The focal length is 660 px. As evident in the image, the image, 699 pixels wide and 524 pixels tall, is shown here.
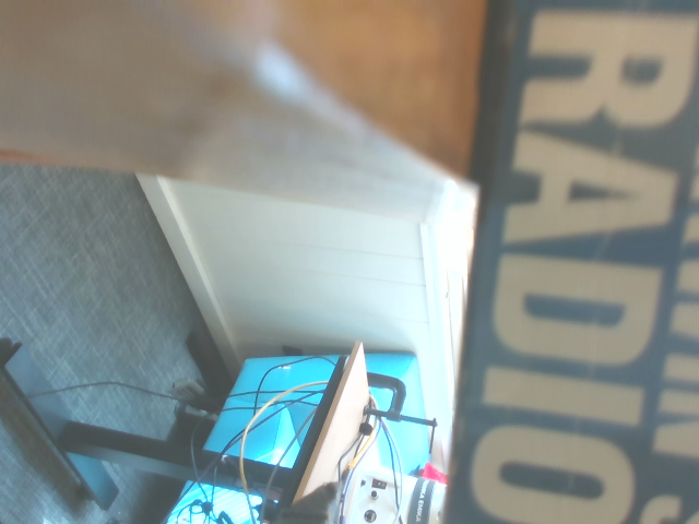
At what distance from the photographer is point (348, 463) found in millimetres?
1248

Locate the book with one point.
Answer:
[590, 262]

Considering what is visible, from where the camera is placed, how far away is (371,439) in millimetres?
1343

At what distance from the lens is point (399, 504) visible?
4.311 feet
